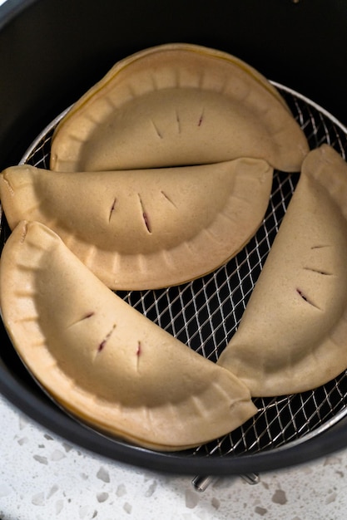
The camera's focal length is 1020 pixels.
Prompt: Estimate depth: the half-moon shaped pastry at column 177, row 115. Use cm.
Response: I'd say 57.8 centimetres.

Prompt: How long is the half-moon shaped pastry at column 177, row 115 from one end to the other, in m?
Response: That's around 0.130 metres.

